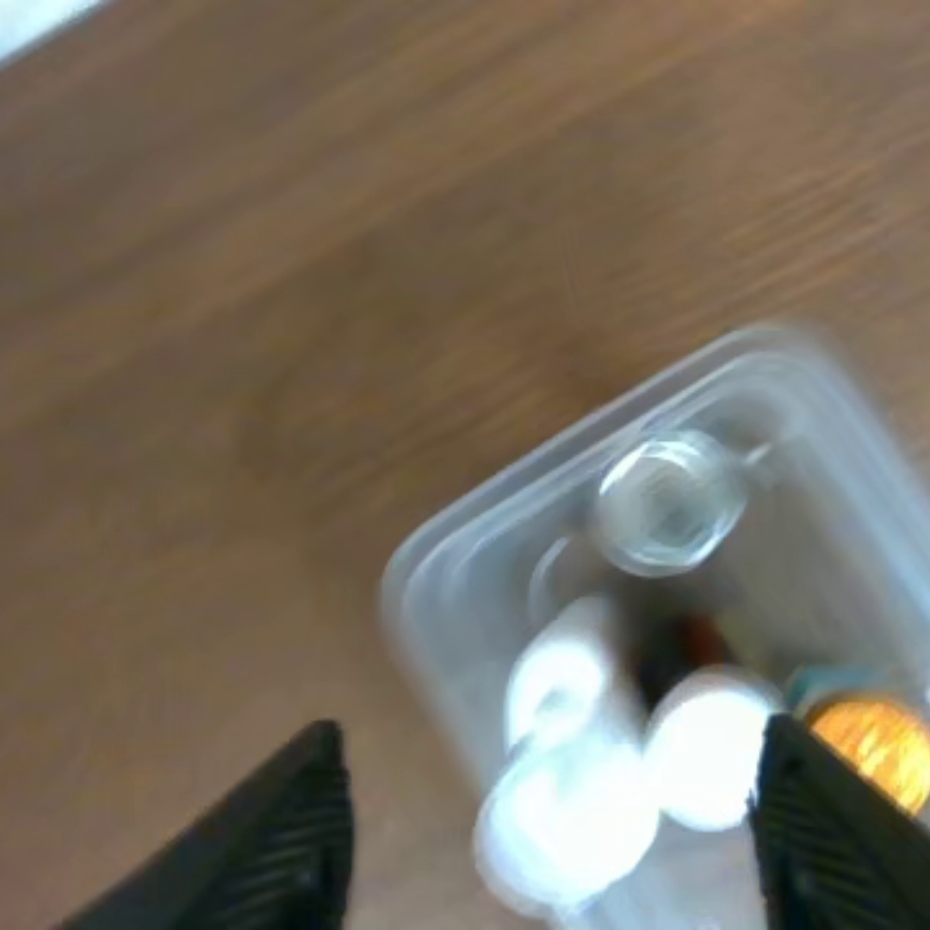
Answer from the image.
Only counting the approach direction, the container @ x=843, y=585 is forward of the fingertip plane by 0.180 m.
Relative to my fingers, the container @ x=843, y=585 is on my right.
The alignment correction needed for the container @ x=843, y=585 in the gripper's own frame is 0.102 m right and 0.098 m down.
